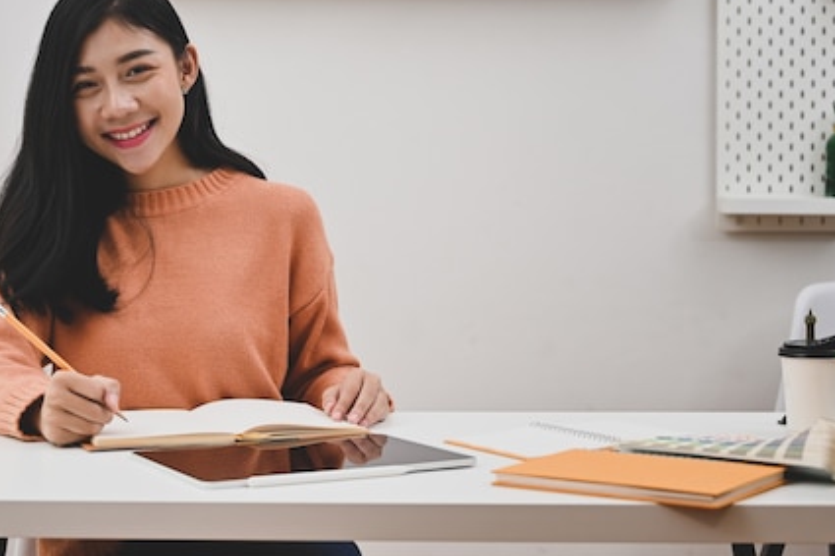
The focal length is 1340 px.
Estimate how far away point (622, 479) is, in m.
1.278
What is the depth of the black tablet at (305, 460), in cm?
140.2
